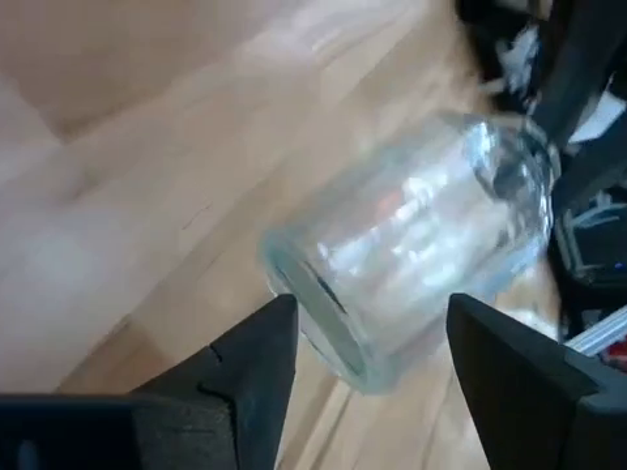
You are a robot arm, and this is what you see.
With pixel (340, 111) set to zero depth, pixel (372, 22) sits at 1.5 inches.
Relative to the camera, pixel (457, 407) sits at a depth of 10.6 inches.
The photo places pixel (133, 285) at a depth of 4.9 inches.
By my estimate, pixel (435, 102) is 11.9 inches from the camera.
From the lens, pixel (102, 273) is about 4.6 inches away.
The vector from pixel (340, 111) to pixel (372, 22) has a length of 3.0 inches.
Pixel (123, 180) lies at roughly 4.9 inches from the camera.
